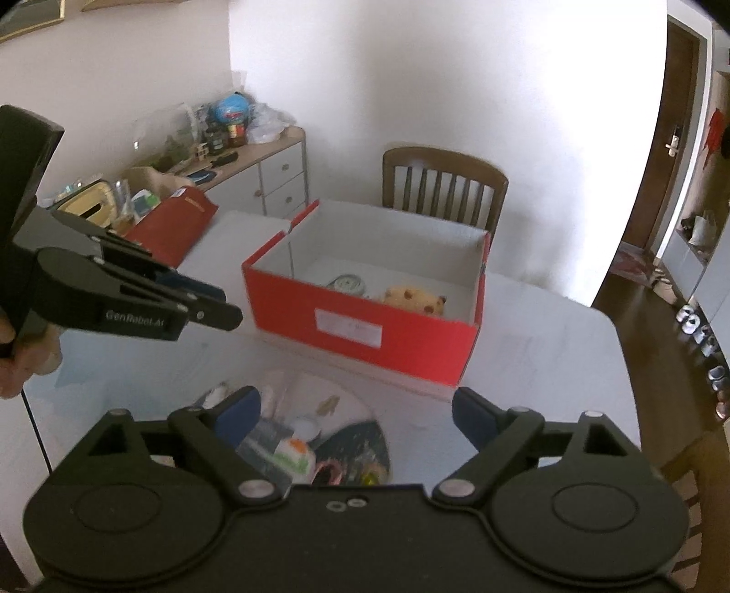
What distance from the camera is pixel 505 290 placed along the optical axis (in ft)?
1.744

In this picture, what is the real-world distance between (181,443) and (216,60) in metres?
1.475

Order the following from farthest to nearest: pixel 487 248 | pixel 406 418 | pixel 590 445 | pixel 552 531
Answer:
pixel 487 248 → pixel 406 418 → pixel 590 445 → pixel 552 531

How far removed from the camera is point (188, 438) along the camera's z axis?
71 mm

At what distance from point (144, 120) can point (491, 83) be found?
1100mm

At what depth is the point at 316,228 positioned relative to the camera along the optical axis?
1.807 feet

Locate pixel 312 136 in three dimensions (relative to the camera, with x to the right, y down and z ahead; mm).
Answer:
(-182, -687, 1208)

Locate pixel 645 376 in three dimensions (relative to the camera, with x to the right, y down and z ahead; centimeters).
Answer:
(153.0, 34.9, 130.6)

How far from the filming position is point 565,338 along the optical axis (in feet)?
1.469

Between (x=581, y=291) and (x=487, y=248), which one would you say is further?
(x=581, y=291)

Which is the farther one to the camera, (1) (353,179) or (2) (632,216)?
(2) (632,216)

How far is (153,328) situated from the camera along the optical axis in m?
0.142

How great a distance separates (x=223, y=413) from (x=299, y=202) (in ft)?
4.373

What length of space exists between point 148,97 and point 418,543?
1.257 meters

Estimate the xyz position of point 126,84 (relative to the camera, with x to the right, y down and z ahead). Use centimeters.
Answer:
(-72.0, -70.1, 68.5)

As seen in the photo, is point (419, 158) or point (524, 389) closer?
point (524, 389)

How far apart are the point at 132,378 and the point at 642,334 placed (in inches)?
91.99

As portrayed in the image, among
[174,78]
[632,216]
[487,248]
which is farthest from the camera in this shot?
[632,216]

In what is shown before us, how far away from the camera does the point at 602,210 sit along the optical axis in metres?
0.950

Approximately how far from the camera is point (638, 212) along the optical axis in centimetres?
205.3

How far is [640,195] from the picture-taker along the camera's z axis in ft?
6.462

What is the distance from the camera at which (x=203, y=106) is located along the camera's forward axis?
3.370 ft

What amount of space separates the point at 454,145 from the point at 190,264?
0.934m
